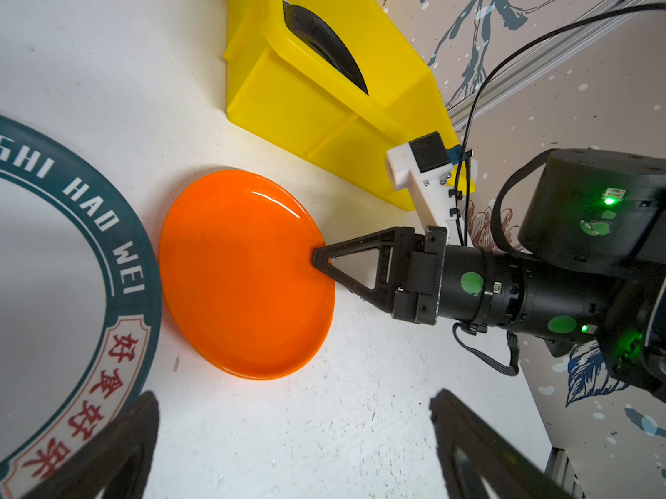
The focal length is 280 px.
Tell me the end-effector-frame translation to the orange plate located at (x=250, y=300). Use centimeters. Shift 3.3 centimeters left, 4.3 centimeters down and 10.9 centimeters forward.
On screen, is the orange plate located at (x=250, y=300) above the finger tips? Yes.
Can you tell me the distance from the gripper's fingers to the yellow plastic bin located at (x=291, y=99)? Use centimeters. 22.4 centimeters, roughly.
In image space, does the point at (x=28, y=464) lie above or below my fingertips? In the frame, the point at (x=28, y=464) is below the fingertips.
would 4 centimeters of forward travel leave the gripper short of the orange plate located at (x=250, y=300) yes
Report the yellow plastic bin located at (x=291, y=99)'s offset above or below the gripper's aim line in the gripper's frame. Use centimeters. It's 8.3 centimeters up.
